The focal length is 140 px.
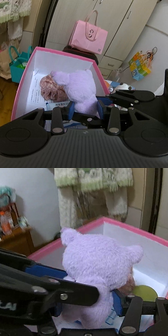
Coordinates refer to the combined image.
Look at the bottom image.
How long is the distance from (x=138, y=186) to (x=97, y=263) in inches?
40.72

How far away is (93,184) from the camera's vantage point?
29.79 inches

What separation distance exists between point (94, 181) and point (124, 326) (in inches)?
32.78

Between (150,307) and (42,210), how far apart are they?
1.412m

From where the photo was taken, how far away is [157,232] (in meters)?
0.885

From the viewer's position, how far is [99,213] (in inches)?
50.76

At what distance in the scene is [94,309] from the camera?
0.392 feet

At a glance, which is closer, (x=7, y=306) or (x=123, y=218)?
(x=7, y=306)

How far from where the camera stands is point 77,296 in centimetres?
9.9

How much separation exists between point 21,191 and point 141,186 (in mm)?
1035

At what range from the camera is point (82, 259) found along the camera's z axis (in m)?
0.131

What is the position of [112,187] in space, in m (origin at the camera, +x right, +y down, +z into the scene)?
(0.194, -0.444, 0.860)

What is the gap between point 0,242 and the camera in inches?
32.93

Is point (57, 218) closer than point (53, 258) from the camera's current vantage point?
No

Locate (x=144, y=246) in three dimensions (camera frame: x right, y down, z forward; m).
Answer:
(0.129, -0.013, 0.274)

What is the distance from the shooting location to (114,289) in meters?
0.133

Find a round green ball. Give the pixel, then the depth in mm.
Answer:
(145,293), 233 mm

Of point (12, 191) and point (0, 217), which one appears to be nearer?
point (0, 217)
